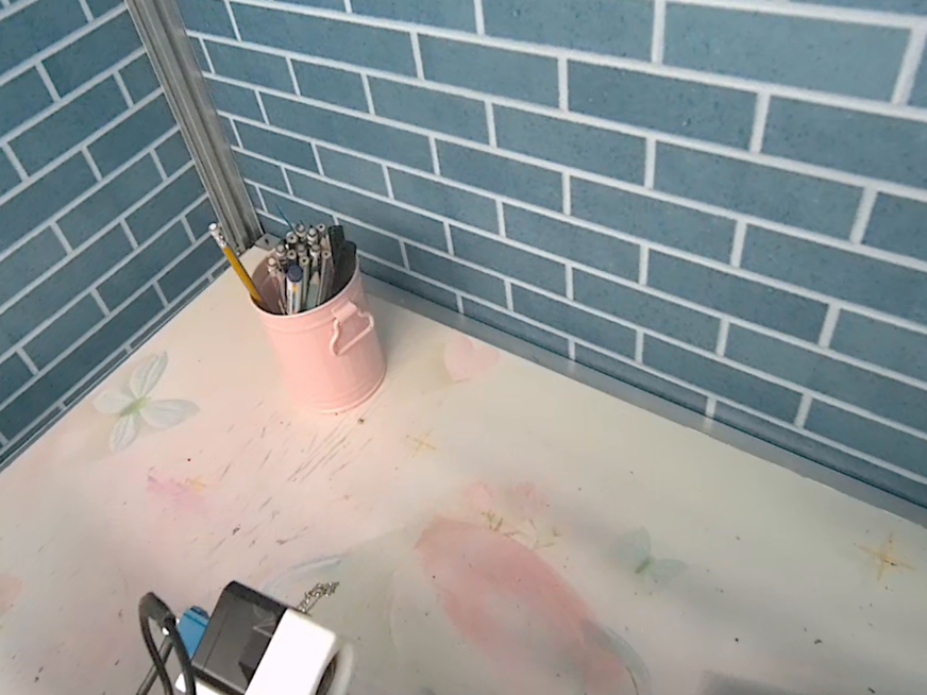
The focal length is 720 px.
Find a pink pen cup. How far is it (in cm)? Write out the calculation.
Location: (323, 341)
Endpoints: (280, 366), (375, 328)
Apparent span = sqrt((375 - 280)^2 + (366 - 328)^2) = 102 px
Physical span: about 8.5 cm
Depth = focal length * physical span / apparent span = 720 * 8.5 / 102 = 60.0 cm
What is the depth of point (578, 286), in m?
0.587
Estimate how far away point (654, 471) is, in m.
0.550
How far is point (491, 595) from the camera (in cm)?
50.9
